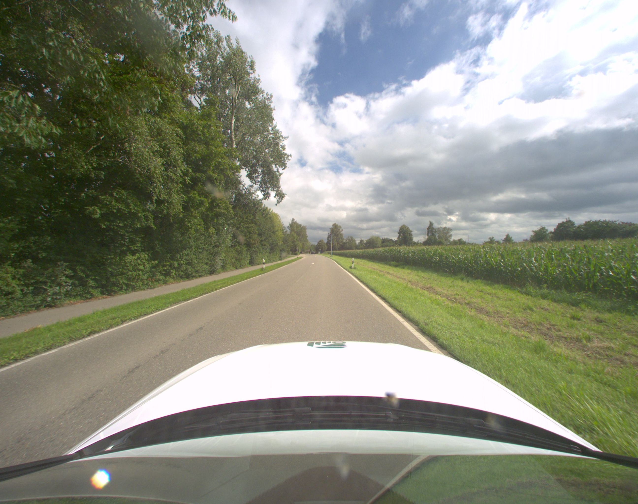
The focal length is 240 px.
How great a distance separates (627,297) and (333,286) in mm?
8934

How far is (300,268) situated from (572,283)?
1742 centimetres

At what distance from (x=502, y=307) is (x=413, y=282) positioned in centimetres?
556

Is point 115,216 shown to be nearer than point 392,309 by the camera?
No

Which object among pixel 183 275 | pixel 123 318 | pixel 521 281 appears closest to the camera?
pixel 123 318

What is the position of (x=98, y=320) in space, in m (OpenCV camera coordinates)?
(-5.51, 1.68, 5.84)

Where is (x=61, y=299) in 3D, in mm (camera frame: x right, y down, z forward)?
(-9834, 1807, 8960)

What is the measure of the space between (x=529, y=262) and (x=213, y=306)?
12.5 m

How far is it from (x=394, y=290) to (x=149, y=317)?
7699mm

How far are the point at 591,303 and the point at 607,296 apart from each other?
158 cm

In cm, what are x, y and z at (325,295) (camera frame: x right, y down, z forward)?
(6, 154, 832)

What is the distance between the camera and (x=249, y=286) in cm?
1093

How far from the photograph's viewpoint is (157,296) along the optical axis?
951cm

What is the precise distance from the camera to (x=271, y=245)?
42.1m

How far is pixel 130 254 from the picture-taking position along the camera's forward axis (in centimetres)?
1195

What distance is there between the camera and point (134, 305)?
8104mm

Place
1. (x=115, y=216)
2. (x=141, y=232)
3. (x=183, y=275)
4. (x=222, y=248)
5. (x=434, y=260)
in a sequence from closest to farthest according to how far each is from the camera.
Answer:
(x=115, y=216)
(x=141, y=232)
(x=183, y=275)
(x=434, y=260)
(x=222, y=248)

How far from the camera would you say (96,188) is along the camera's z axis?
415 inches

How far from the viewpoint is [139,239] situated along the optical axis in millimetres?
11971

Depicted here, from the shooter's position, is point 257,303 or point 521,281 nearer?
point 257,303

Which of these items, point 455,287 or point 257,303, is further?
point 455,287

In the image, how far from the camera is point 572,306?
692cm

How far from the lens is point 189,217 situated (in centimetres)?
1368
